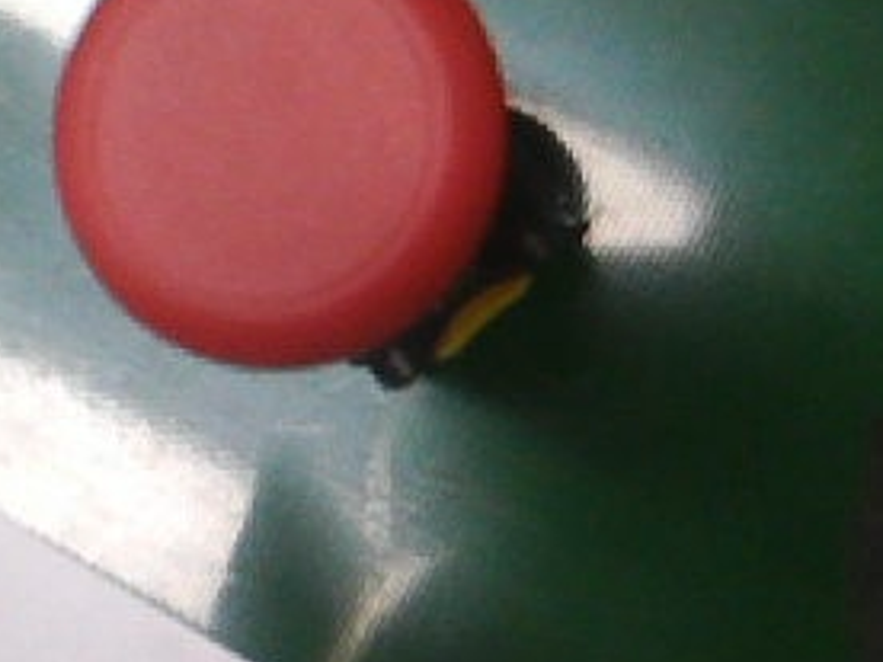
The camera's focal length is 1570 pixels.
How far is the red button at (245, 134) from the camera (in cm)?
11.6
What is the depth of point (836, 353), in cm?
18.6
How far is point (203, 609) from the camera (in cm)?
19.5
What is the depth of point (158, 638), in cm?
26.7
